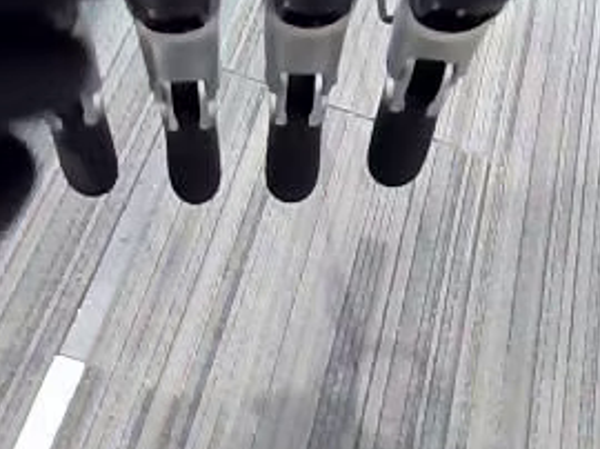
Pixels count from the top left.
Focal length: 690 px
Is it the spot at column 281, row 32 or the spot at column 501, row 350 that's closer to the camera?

The spot at column 281, row 32.

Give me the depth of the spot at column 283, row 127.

Around 185 mm.

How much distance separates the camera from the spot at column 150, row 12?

About 149 mm from the camera.

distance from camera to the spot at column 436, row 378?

Roughly 597 mm.

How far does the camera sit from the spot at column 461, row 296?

About 640 mm.

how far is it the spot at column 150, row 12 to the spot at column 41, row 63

Best guess: 80 mm.

